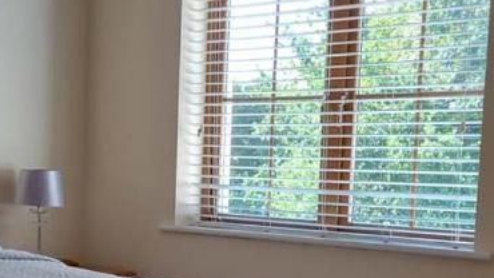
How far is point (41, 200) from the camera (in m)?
4.066
